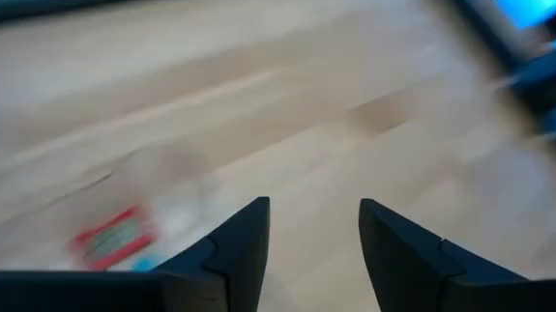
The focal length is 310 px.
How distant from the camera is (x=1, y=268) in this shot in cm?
26.1

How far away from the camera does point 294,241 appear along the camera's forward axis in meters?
0.33

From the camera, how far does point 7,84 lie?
317 mm

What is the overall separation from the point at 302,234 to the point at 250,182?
0.08 meters

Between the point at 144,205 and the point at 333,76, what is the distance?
0.28 metres

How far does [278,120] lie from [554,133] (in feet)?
1.49

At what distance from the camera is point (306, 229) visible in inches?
13.29

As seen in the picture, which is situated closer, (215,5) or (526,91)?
(215,5)

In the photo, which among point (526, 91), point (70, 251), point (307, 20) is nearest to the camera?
point (70, 251)

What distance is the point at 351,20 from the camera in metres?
0.48

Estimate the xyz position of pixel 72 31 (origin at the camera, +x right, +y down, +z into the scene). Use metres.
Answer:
(-0.233, -0.141, 0.356)

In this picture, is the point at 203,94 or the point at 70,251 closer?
the point at 70,251

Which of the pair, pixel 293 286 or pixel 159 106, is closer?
pixel 293 286

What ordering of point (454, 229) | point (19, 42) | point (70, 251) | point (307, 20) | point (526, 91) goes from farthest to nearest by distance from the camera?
1. point (526, 91)
2. point (307, 20)
3. point (454, 229)
4. point (19, 42)
5. point (70, 251)

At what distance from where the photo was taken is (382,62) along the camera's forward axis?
462mm

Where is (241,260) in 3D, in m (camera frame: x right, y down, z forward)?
(-0.008, 0.022, 0.067)

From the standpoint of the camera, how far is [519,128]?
0.48 m

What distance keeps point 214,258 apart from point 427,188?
39.2 centimetres

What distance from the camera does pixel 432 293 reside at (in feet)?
0.20

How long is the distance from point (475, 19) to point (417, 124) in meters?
0.28

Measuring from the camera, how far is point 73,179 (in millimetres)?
300

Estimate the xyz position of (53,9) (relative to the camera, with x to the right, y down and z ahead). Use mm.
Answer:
(-252, -165, 354)

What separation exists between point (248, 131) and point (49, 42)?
0.24 meters
